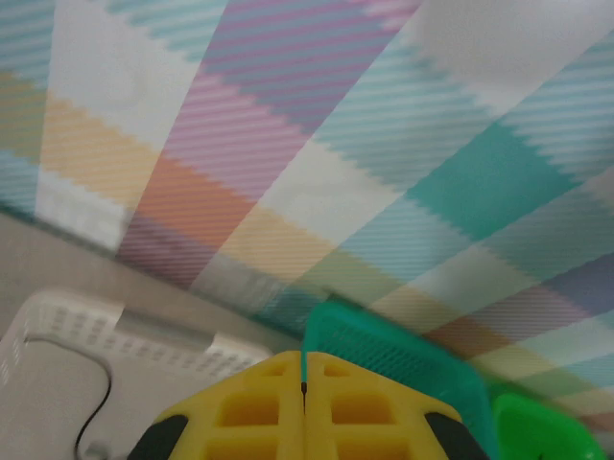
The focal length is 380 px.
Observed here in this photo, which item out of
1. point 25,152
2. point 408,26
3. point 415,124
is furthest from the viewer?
point 25,152

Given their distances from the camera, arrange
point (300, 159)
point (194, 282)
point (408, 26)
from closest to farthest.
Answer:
1. point (408, 26)
2. point (300, 159)
3. point (194, 282)

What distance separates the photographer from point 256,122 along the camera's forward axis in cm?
26.7

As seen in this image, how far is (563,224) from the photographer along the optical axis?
296 millimetres

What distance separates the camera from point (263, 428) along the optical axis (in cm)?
6.0

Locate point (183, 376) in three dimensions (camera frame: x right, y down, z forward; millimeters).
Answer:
(-118, 145, 374)

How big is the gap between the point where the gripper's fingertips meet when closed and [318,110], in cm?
19.8

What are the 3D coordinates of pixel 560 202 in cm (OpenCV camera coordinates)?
(19.5, -2.2, 28.0)

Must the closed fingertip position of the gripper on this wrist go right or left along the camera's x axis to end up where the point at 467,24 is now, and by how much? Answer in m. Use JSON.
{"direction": "right", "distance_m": 0.089}

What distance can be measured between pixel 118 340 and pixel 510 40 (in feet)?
1.182

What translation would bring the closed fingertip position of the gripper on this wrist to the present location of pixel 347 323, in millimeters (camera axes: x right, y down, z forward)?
(49, 64, 312)

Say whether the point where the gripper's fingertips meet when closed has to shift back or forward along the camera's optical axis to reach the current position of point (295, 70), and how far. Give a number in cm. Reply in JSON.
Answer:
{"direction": "forward", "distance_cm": 14.2}

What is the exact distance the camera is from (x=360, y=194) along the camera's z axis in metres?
0.304

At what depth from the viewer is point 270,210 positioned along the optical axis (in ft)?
1.089

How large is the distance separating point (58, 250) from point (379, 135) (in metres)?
0.333

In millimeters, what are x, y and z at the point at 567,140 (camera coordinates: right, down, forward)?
(173, -59, 243)

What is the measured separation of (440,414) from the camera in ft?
0.206

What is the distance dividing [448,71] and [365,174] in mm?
93

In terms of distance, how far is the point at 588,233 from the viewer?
0.298 metres

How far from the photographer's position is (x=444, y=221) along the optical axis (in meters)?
0.312

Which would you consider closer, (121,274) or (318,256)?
(318,256)

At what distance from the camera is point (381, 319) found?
0.440m

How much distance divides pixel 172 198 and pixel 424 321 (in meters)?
0.306

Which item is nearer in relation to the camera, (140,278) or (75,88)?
(75,88)

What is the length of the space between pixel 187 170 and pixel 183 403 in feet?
0.871

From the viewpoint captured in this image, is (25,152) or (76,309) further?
(25,152)

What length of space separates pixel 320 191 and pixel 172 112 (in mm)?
127
